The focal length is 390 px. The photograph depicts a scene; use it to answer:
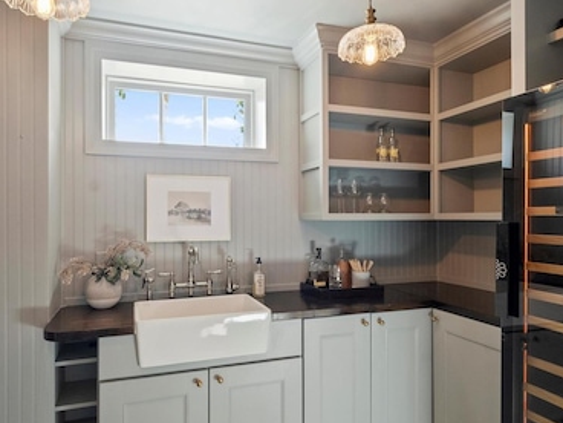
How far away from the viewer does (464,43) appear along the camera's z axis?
2.27m

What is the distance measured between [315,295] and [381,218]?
60 centimetres

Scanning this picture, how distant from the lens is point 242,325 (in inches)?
67.5

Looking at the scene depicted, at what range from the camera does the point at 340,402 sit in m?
1.99

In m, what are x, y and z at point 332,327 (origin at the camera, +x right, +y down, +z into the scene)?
(0.25, 0.59, 1.98)

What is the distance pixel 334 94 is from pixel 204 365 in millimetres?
1824

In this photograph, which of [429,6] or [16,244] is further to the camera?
[429,6]

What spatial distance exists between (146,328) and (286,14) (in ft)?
5.48

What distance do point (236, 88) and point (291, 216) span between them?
90 cm

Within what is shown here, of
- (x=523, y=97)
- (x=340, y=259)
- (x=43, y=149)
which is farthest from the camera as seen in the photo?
(x=340, y=259)

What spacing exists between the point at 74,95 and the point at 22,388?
57.0 inches

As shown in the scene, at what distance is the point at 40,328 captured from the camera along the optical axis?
5.42 feet

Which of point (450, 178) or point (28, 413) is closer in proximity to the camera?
point (28, 413)

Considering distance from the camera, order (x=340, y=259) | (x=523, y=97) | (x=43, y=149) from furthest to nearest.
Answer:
(x=340, y=259), (x=43, y=149), (x=523, y=97)

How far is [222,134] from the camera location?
2474 mm

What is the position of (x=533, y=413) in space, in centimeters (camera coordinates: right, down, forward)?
(88, 71, 140)

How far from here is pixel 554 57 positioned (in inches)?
66.7

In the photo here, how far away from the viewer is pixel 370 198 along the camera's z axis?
2.55 m

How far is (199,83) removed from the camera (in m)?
2.42

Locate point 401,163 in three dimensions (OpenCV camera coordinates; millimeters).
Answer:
(737, -297, 2460)

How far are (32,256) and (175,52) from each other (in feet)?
4.42

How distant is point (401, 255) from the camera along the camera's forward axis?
2777mm

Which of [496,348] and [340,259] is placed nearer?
[496,348]
